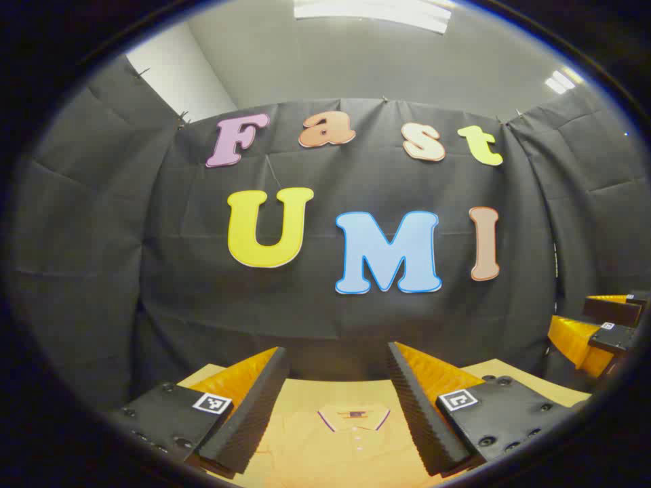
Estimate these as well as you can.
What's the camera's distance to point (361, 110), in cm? Close to 88.4 centimeters.
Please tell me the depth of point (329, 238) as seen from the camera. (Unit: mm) Roughly 753 millimeters.
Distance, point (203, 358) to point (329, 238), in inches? Looks like 30.8 inches.
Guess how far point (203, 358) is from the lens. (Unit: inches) About 27.3 inches.
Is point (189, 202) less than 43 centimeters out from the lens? No
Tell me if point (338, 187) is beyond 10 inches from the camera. Yes
